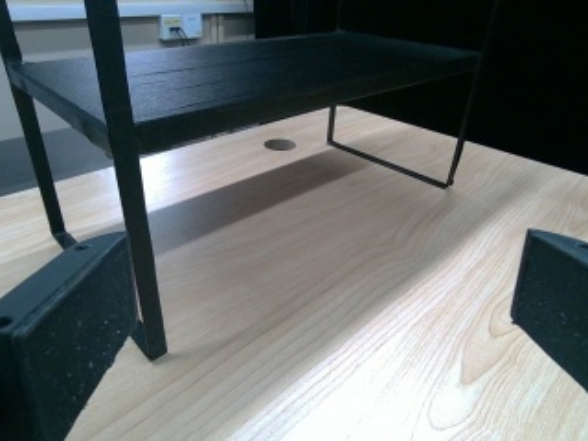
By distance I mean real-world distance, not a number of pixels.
The vector from the spot at 509,269 to the spot at 315,61 has a length of 29.3 centimetres.
The spot at 350,318 lies at a distance from the spot at 274,30 of about 165.1 centimetres.
The spot at 449,67 and the spot at 149,26 sit about 148.1 centimetres from each other.
The range from the camera to the spot at 449,67 is 42.9 centimetres.
From the viewpoint of this photo, the spot at 149,26 is 155.9 centimetres away.
